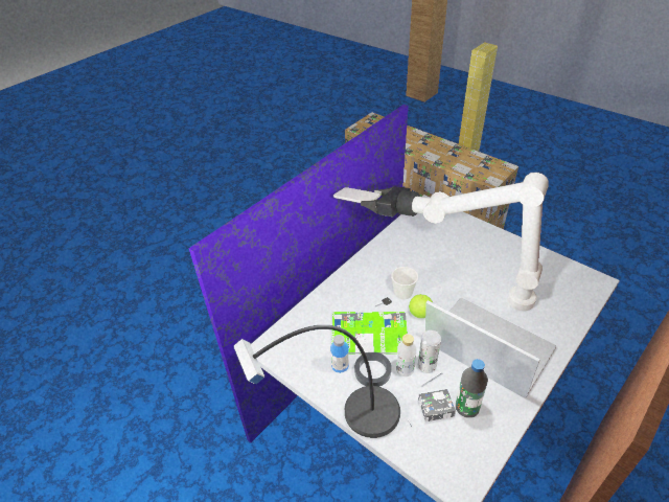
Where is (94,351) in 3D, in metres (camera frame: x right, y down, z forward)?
(-1.109, 0.466, 2.437)

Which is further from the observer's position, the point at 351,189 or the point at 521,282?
the point at 351,189

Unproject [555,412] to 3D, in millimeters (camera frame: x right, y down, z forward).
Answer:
(895, 654, 2135)

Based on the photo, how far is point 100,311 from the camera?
2.619m

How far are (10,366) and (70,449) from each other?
0.580m

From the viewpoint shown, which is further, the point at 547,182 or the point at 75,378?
the point at 75,378

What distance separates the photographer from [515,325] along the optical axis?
5.177 feet

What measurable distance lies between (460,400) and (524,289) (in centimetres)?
43.8

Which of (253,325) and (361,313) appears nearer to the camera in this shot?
(361,313)

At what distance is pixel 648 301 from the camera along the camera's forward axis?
2.541 m

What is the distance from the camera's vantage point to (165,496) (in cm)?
194.5

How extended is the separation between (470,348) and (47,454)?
172.4 cm

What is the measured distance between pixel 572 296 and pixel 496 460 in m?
0.638

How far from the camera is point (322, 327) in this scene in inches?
41.95

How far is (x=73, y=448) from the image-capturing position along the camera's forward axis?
2095mm

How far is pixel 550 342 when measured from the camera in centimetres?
152.9

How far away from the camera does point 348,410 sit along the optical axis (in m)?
1.386
